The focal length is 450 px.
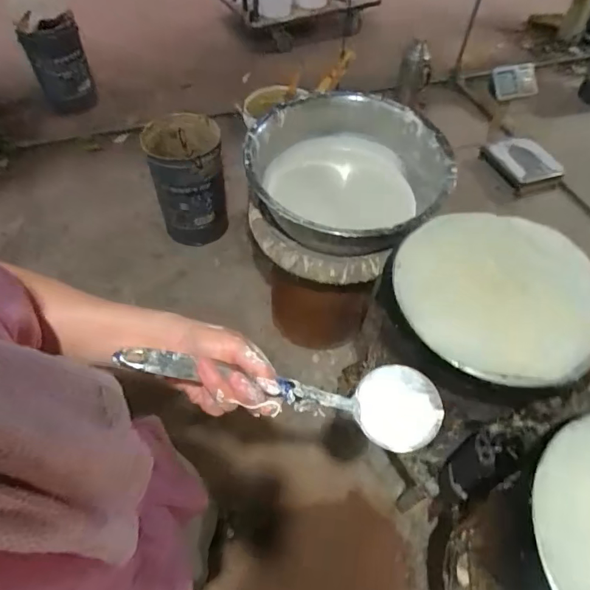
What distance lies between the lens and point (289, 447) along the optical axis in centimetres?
146.5

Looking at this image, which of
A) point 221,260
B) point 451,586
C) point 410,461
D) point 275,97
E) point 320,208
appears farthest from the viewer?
point 221,260

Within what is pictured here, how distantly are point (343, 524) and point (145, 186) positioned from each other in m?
1.747

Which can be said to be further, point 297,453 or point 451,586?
point 297,453

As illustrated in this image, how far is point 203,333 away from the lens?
1.326 feet

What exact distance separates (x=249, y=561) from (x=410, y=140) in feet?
4.209

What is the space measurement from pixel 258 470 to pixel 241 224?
1.082 metres

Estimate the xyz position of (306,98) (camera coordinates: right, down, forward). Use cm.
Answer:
(3.4, -58.9, 133.7)

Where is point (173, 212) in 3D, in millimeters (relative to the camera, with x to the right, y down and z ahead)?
(-482, -327, 1774)

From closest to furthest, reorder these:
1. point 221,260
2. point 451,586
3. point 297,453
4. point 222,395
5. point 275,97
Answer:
point 222,395
point 451,586
point 297,453
point 275,97
point 221,260

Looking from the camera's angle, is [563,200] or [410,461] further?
[563,200]

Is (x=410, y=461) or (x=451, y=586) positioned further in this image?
(x=410, y=461)

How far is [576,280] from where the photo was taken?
32.41 inches

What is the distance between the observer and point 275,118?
1.260 meters

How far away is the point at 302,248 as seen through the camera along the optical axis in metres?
1.198

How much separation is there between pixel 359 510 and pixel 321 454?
0.208 m

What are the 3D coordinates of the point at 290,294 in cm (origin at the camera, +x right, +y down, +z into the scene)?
(-1.5, -0.3, 144.5)

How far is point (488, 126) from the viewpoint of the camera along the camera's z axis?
94.84 inches

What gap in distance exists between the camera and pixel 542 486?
2.097 ft

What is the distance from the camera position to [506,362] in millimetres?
738

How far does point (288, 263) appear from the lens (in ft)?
4.003

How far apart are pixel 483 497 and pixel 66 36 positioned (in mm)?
2693

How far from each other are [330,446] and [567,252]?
942 mm
